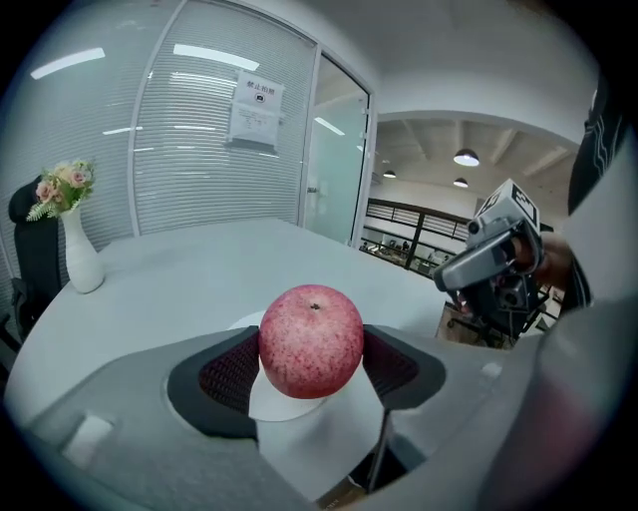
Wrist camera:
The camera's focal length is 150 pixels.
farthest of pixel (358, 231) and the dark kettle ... No dark kettle in this image
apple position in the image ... (311, 341)
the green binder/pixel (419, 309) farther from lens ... No green binder in this image
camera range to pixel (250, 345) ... 7 cm
